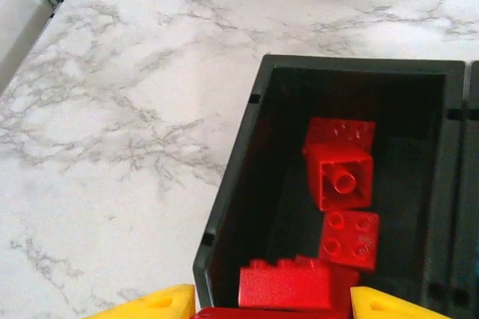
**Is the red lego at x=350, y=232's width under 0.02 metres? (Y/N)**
N

